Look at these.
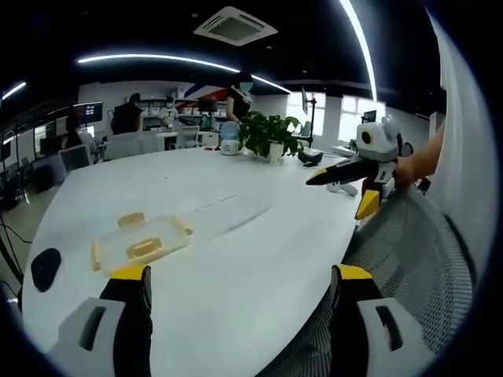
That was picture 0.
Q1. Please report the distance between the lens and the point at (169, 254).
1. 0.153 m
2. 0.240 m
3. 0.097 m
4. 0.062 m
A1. 2

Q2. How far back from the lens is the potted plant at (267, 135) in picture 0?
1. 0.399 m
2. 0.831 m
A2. 2

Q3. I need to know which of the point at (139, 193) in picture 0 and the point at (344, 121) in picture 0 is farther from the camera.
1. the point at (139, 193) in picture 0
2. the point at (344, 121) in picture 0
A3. 2

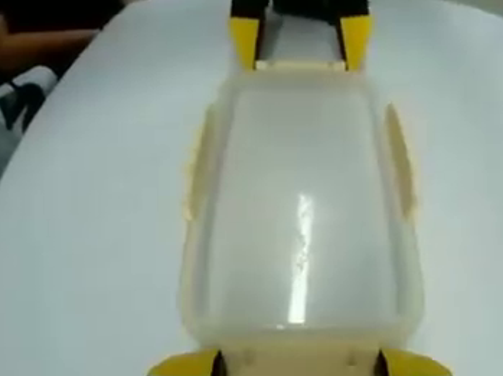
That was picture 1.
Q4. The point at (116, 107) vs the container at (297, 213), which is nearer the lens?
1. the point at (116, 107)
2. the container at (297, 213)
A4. 2

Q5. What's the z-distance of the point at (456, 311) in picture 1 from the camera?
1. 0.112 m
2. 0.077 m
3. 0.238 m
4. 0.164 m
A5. 1

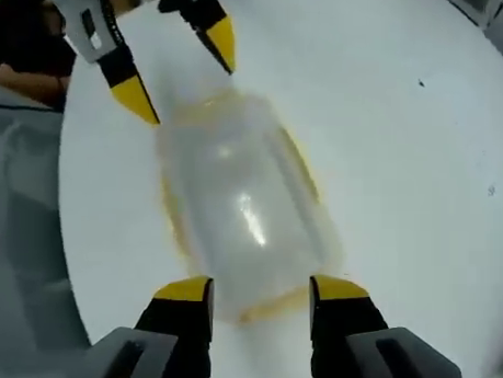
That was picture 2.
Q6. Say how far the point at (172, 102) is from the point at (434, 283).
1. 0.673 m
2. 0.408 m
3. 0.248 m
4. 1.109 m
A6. 2

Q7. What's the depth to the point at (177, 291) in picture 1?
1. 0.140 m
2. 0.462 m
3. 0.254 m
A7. 1

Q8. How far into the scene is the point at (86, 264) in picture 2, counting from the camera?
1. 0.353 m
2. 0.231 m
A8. 2

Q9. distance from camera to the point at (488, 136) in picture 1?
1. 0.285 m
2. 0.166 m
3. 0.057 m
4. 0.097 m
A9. 2

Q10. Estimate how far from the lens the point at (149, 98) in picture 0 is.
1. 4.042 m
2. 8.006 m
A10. 1

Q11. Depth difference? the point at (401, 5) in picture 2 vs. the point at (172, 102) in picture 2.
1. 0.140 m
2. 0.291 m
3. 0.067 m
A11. 3

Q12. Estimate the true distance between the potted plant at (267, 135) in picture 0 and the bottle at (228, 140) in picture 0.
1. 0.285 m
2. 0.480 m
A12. 1

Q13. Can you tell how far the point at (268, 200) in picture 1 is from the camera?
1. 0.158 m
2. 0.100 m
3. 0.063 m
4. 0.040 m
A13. 1

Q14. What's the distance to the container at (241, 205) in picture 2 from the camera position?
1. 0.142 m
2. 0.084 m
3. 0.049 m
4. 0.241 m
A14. 4

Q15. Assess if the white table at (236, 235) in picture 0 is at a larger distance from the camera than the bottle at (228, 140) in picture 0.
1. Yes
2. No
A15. 2

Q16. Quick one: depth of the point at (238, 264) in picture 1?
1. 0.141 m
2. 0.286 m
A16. 1

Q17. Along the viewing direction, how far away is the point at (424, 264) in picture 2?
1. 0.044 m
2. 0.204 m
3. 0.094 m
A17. 2

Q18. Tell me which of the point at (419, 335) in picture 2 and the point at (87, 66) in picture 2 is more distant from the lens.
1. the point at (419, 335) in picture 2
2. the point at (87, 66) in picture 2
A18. 2

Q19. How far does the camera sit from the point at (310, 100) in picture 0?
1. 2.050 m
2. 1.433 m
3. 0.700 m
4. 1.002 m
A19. 1

